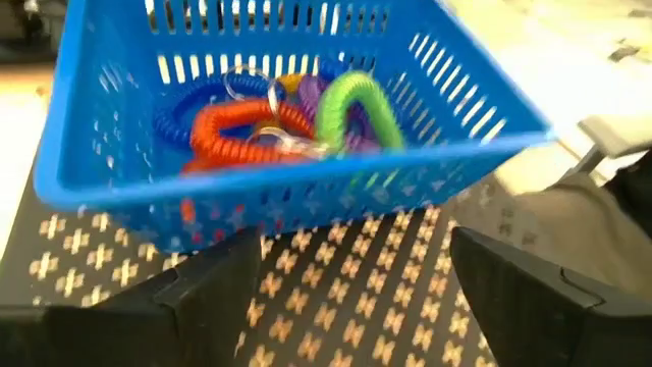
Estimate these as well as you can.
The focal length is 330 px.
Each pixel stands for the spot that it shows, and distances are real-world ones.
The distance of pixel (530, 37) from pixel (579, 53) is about 0.44 m.
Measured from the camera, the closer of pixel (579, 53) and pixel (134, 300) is pixel (134, 300).
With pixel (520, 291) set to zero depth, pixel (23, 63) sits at 0.30 m.
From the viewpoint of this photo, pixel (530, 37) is 2.95 m away.
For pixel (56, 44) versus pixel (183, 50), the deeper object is pixel (56, 44).
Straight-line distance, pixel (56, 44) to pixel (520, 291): 0.51 m.
